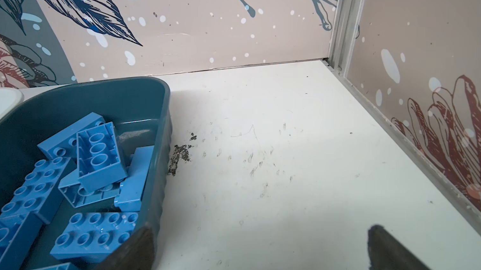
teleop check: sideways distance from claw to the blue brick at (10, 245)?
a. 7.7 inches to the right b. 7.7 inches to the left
b. 7.7 inches to the left
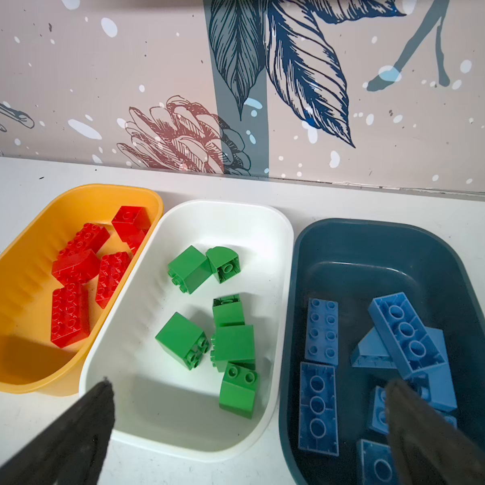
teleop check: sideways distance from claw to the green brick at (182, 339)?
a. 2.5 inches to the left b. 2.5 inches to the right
a. 2.5 inches to the left
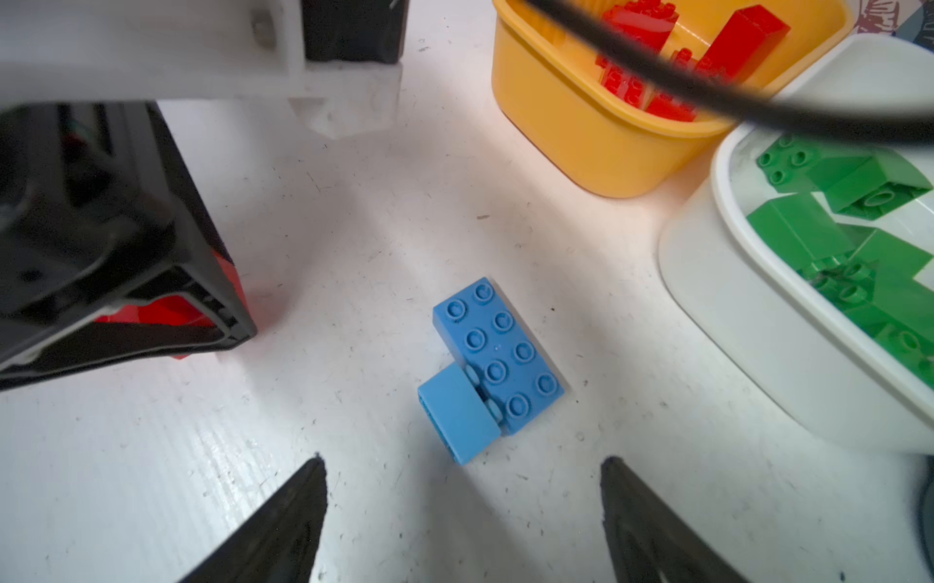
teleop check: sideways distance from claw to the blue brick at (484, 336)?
0.4 inches to the right.
